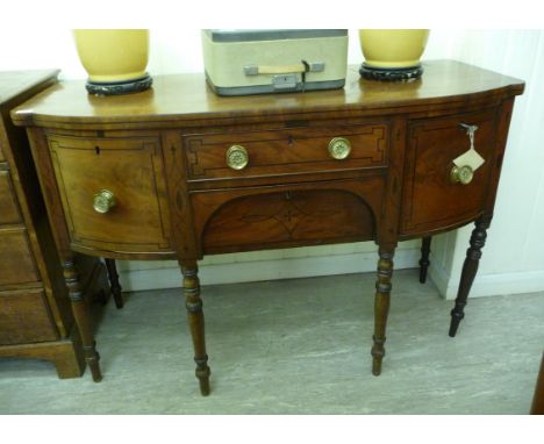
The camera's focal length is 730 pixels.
Q: Does the turned wooden leg located at (197, 322) measure less than 10 centimetres from side to side? Answer yes or no.
A: yes
Q: Compute the real length of the central drawer located at (285, 150). Measure in centimeters.
A: approx. 56 centimetres
Q: how long the vintage case in real life
Measure in centimeters.
A: approx. 41 centimetres
Q: Can you estimate how long the turned wooden leg located at (197, 322) is? Measure in centimeters.
A: approx. 42 centimetres
Q: how far away is the central drawer located at (285, 150) from the camera in this shot
Measure in centimeters.
A: approx. 204 centimetres
